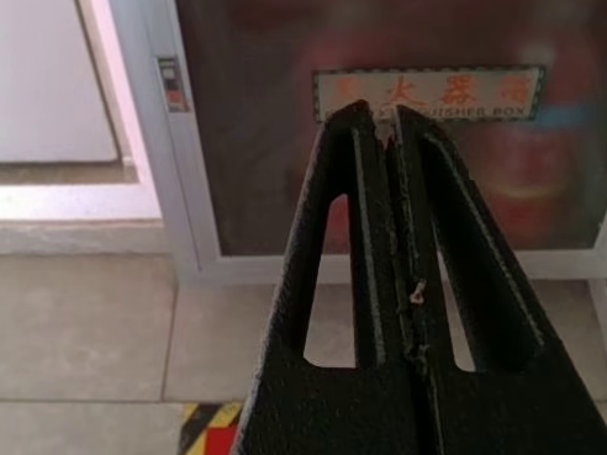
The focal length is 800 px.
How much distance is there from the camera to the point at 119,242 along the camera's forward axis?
1.469 meters

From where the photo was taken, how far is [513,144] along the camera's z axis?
102.3 cm

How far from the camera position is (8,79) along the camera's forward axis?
1.235 meters

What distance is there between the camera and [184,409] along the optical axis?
4.249 feet

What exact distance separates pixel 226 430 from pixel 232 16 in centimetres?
67.7

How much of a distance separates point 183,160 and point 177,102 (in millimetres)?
101

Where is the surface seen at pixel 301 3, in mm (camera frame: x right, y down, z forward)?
(-2, -245, 859)

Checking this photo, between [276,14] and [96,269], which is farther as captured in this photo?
[96,269]

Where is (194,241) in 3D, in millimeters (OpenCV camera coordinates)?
(-159, 18, 1181)

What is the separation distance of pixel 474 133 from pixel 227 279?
458 millimetres

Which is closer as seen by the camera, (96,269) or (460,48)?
(460,48)

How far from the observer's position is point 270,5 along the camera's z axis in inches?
33.96

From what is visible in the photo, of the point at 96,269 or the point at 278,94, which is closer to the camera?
the point at 278,94

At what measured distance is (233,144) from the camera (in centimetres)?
103.0

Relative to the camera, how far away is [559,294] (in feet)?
4.534

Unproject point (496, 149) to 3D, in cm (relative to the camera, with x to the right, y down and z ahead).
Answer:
(25.0, -10.1, 103.2)

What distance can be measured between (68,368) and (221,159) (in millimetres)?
519

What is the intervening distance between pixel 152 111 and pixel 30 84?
0.359m

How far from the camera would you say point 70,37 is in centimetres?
116.6

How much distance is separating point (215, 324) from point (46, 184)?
0.374 metres

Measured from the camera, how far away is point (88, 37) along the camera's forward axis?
45.84 inches
